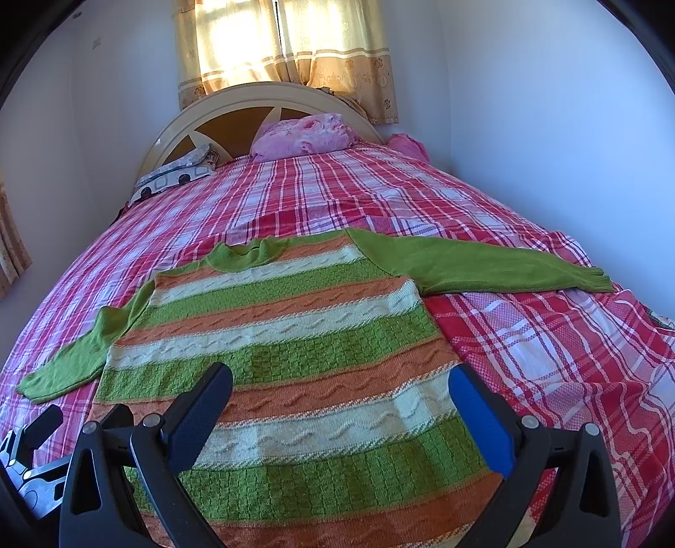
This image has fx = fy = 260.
**Estimate the distance from the camera to the spot at pixel (401, 316).
A. 15 centimeters B. 26 centimeters**
B.

**Estimate the distance from the camera to the spot at pixel (239, 118).
A. 64 centimeters B. 134 centimeters C. 285 centimeters D. 30 centimeters**
B.

**Estimate the distance from the camera to the spot at pixel (535, 175).
A. 110 centimeters B. 67 centimeters**
A.

**Estimate the distance from the camera to the spot at pixel (132, 275).
A. 110 centimeters B. 175 centimeters C. 43 centimeters D. 69 centimeters**
C.

**Estimate the distance from the camera to the spot at pixel (360, 138).
A. 147 centimeters B. 308 centimeters**
A.

